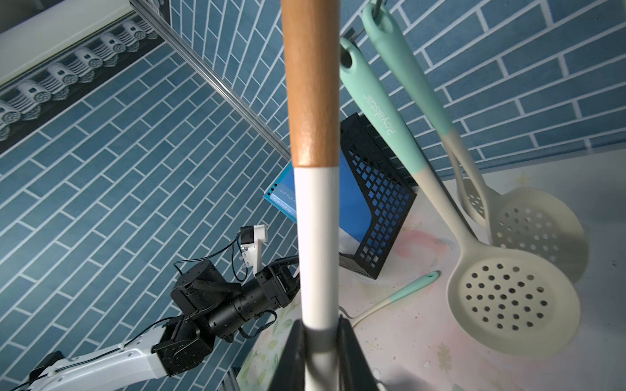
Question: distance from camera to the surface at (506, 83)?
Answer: 39.6 centimeters.

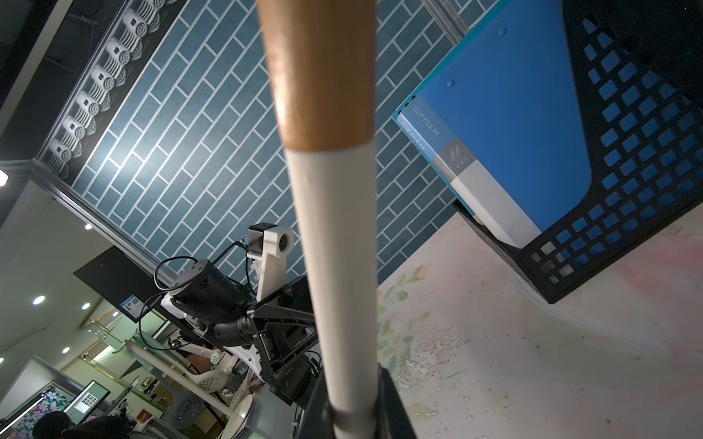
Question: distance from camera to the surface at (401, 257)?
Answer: 82.5 centimeters.

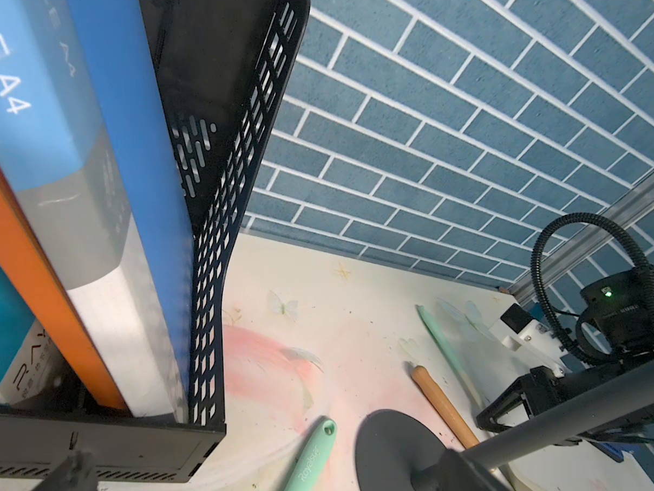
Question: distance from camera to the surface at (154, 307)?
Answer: 18.9 centimeters.

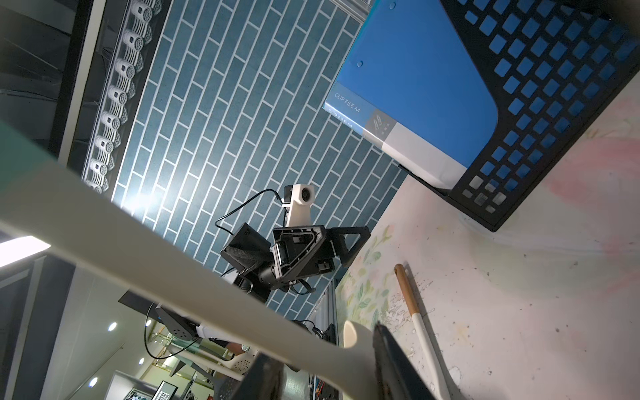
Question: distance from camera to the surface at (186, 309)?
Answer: 4.7 centimeters.

